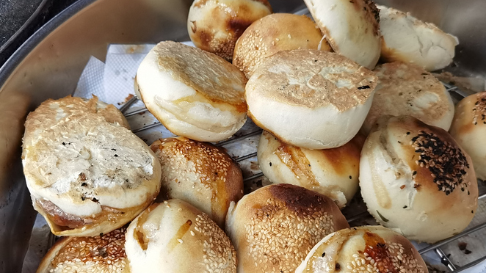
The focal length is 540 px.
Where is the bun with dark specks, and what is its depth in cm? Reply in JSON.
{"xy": [418, 180], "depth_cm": 33.6}
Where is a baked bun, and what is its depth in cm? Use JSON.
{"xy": [181, 272], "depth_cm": 29.6}
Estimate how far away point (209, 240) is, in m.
0.314
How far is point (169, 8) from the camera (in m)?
0.467
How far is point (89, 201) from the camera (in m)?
0.305
